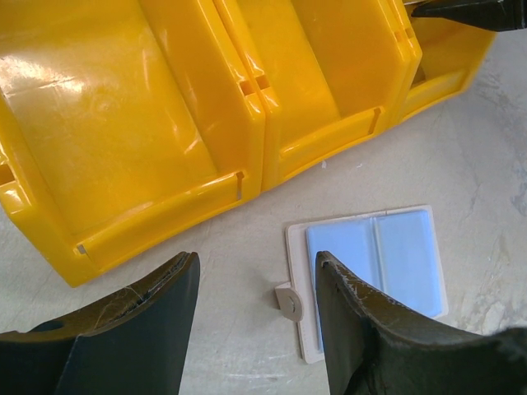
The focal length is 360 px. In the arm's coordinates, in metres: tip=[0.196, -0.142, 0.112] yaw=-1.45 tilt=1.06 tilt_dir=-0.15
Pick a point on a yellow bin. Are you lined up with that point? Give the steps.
Yellow bin: at (146, 107)
Going straight down, the gripper lands at: (196, 259)
Error right in the image ~ -0.039 m
Error up in the image ~ 0.098 m
Image right, in the arm's axes = (cos(yaw), sin(yaw)) = (cos(-1.45), sin(-1.45)) = (0.121, -0.993)
Image up, in the arm's axes = (-sin(yaw), cos(yaw)) = (0.993, 0.121)
Move = error right * image right + error up * image up = -0.039 * (0.121, -0.993) + 0.098 * (0.993, 0.121) = (0.093, 0.051) m
New position = tip + move = (0.196, -0.142) + (0.093, 0.051) = (0.289, -0.091) m
Length of the move = sqrt(0.093**2 + 0.051**2) = 0.106 m
Lined up (within 0.02 m)? 0.106 >= 0.02, so no
